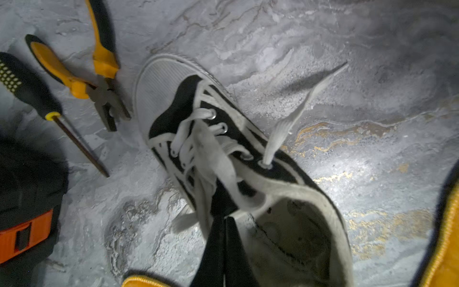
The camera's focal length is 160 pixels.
Is the separation between the screwdriver and the tool tip below 15 cm? Return JSON. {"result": false}
